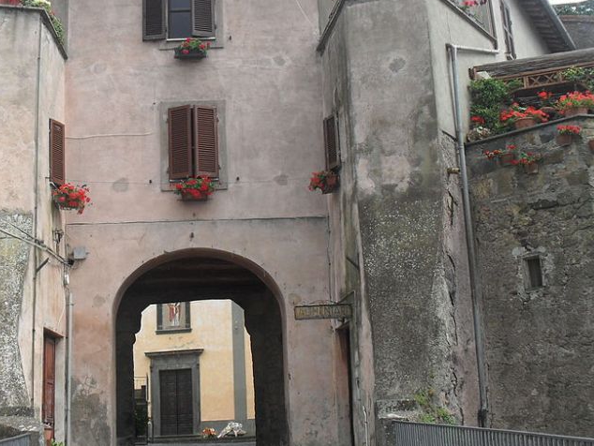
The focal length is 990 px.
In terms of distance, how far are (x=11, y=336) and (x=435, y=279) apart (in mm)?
6206

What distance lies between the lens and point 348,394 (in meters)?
17.0

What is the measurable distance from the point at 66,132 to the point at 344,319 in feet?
19.7

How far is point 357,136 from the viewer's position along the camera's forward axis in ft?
51.8

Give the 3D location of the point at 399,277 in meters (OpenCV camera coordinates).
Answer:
(1.53, 0.82, 14.95)

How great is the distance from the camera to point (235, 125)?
17.9 m

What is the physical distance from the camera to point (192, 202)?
57.5ft

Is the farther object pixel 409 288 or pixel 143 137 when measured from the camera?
pixel 143 137

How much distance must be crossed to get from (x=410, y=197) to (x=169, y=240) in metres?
4.55

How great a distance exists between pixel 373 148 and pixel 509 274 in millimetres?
2840

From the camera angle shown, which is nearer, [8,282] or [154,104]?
[8,282]

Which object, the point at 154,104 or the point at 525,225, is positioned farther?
the point at 154,104

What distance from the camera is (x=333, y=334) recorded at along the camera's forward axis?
1730 cm

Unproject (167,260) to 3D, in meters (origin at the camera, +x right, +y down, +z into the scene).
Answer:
(-2.33, 0.66, 17.72)

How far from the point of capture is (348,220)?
1625cm

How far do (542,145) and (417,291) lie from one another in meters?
2.97

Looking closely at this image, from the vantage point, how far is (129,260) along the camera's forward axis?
1727 centimetres

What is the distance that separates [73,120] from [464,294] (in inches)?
301

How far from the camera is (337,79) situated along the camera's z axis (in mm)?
16922

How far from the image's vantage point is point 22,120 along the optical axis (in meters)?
15.5

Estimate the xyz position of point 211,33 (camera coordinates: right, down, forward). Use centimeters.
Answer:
(-160, -353, 1828)
